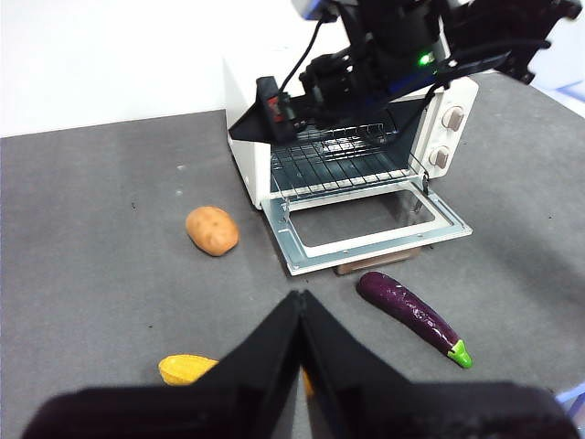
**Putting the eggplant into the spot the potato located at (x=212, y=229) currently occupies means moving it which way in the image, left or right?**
left

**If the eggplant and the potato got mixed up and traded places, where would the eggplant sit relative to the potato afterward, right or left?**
left

